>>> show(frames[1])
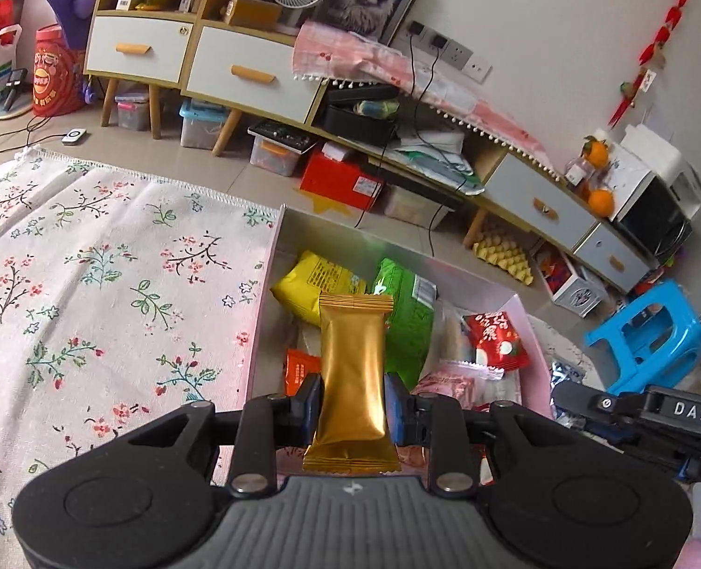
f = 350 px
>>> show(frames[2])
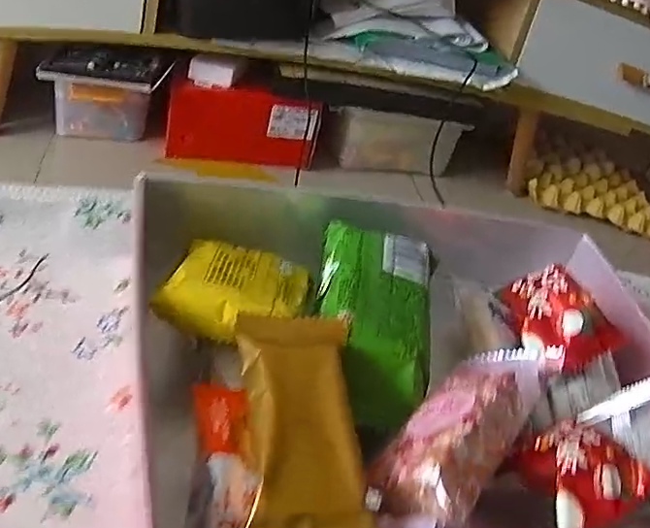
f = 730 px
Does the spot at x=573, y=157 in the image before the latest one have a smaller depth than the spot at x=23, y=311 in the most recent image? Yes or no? No.
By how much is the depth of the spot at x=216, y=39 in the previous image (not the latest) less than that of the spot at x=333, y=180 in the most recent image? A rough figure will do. 45 centimeters.
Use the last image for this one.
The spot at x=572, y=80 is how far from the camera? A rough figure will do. 110 centimeters.
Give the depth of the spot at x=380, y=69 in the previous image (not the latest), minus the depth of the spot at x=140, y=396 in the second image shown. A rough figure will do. 55 centimeters.
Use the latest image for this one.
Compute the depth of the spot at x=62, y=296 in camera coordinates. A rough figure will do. 32 centimeters.
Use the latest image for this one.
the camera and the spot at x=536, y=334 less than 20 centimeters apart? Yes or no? No.
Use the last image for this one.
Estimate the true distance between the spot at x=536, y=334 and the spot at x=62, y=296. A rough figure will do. 22 centimeters.
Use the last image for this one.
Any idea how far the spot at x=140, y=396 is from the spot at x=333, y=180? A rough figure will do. 94 centimeters.
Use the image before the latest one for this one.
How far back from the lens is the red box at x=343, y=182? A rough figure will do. 99 centimeters.
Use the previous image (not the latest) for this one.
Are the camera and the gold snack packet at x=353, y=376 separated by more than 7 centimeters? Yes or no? Yes.
